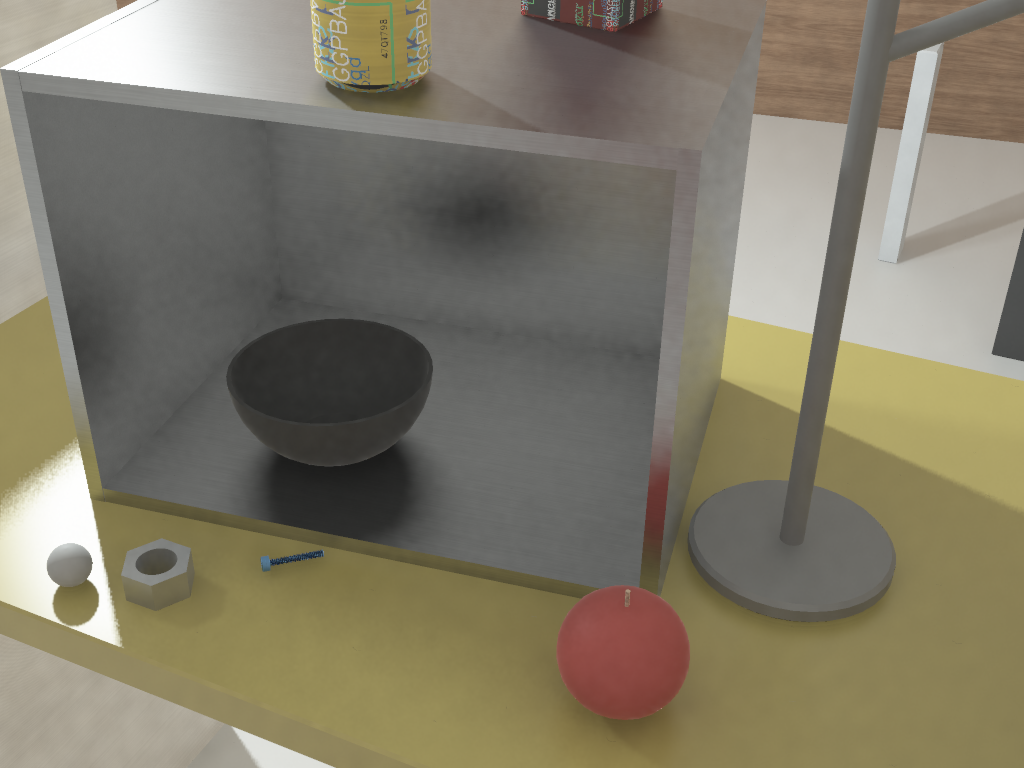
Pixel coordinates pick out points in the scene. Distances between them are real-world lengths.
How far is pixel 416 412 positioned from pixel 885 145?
10.146ft

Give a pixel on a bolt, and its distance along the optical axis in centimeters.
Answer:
(288, 559), 78.2 centimeters

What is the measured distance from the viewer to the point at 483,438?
888 mm

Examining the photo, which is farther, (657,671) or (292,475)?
(292,475)

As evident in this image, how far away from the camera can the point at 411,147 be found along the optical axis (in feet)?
3.13

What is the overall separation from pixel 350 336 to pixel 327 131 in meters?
0.17

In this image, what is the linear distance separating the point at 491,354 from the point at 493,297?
0.159 feet

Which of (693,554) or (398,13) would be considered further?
(693,554)

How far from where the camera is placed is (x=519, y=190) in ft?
3.10

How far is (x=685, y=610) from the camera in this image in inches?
29.76

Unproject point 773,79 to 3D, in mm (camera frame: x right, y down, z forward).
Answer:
(790, -920, 3754)

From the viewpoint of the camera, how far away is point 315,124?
0.65 m

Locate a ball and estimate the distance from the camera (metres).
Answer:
(69,564), 0.751 metres

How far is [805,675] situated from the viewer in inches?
28.01

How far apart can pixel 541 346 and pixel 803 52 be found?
2975 mm

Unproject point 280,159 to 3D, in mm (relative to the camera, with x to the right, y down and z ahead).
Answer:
(-185, -179, 991)

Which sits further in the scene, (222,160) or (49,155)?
(222,160)

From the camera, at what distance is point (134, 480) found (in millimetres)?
841

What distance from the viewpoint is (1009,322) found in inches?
100.73
